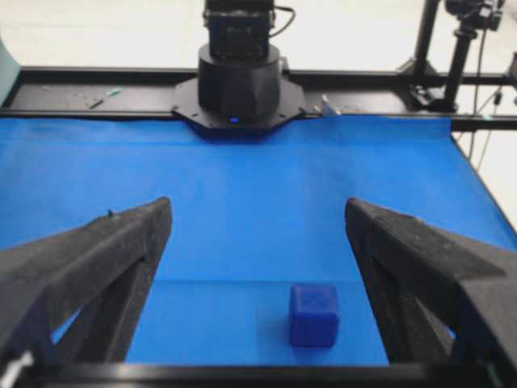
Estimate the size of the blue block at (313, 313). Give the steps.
True size ≈ 5.3 cm
Endpoints: (313, 284), (313, 347)
Size in the image = 347 − 284 = 63 px
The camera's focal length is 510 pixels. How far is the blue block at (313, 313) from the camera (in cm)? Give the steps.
Distance from the camera = focal length × true size ÷ size in the image = 510 × 5.3 ÷ 63 = 42.9 cm
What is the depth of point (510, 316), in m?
0.09
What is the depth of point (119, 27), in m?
2.52
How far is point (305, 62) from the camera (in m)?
2.16
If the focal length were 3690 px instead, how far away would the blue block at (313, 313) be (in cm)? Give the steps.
Distance from the camera = focal length × true size ÷ size in the image = 3690 × 5.3 ÷ 63 = 310.4 cm
